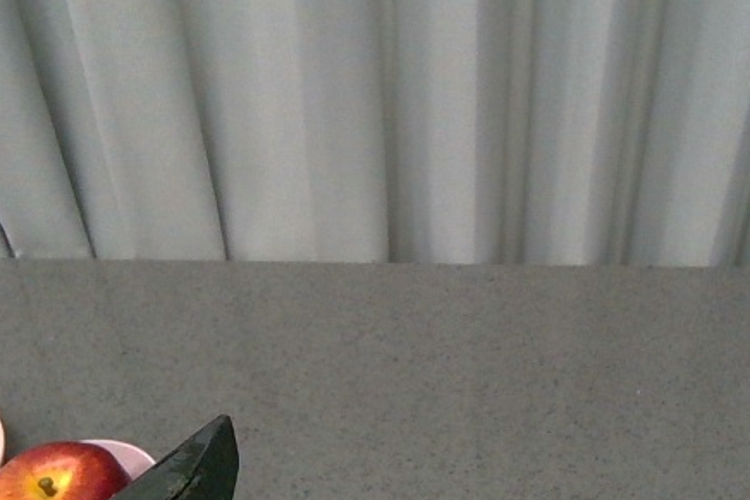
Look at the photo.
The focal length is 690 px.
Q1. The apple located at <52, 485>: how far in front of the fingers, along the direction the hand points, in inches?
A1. about 6.9 in

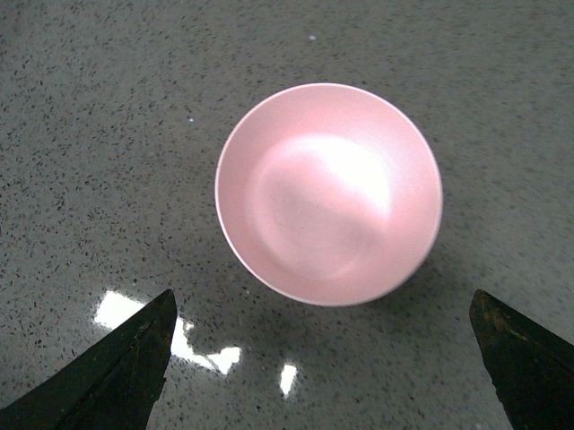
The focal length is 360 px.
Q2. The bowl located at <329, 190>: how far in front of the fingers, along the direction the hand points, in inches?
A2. about 5.3 in

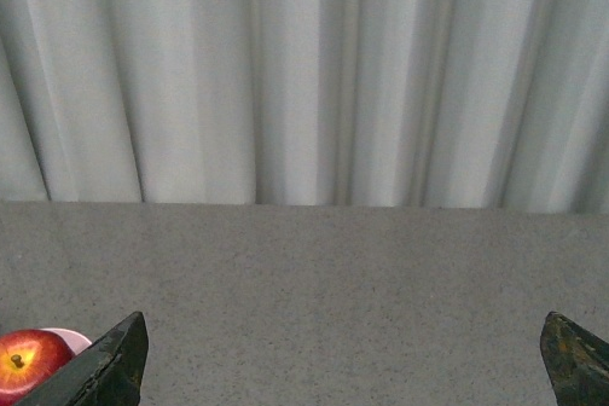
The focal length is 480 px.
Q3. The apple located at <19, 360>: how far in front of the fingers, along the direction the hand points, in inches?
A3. about 6.9 in

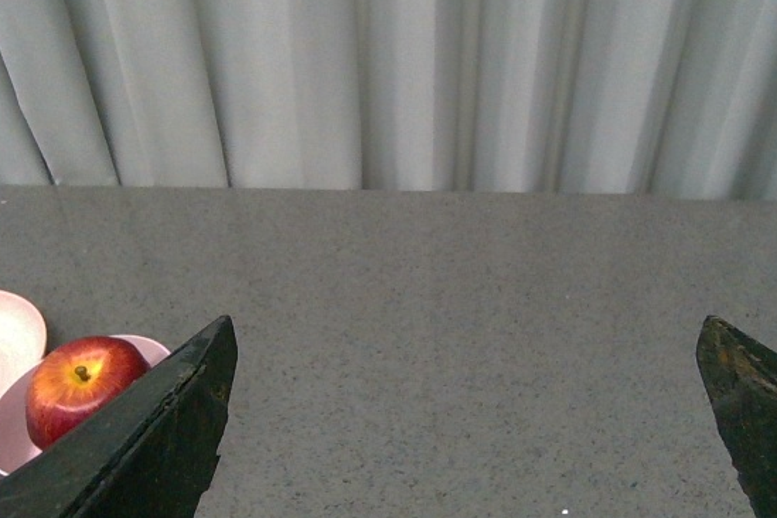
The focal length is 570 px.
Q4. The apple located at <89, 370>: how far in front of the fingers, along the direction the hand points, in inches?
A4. about 7.0 in

